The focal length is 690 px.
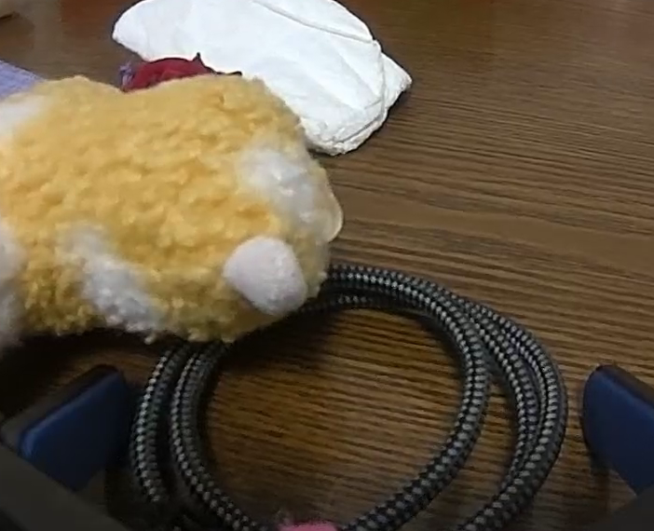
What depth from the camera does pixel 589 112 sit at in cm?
26.0

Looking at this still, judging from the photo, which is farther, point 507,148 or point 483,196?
point 507,148

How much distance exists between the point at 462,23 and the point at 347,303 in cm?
20.9

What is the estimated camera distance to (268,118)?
135mm

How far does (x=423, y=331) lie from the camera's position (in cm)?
17.6

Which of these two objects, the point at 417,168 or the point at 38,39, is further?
the point at 38,39

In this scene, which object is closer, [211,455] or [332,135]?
[211,455]

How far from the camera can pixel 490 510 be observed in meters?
0.112

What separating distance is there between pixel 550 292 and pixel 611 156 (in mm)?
80

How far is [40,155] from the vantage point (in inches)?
5.11

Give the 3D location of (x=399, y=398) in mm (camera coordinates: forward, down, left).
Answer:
(161, 31, -17)

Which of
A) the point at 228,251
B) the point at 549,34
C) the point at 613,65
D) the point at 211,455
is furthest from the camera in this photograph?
the point at 549,34

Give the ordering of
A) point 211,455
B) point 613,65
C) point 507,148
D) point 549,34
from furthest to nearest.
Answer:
point 549,34
point 613,65
point 507,148
point 211,455

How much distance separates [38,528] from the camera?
65mm

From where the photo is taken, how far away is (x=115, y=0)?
1.193 ft

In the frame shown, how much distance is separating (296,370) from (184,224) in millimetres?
60

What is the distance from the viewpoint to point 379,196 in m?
0.221

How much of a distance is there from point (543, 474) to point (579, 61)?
23.4 centimetres

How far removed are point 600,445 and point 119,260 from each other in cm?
9.7

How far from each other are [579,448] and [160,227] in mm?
97

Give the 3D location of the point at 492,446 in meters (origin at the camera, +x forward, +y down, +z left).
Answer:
(0.143, 0.039, -0.035)

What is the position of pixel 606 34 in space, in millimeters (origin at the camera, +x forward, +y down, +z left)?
(320, -117, -143)

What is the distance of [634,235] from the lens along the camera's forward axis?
0.665 feet
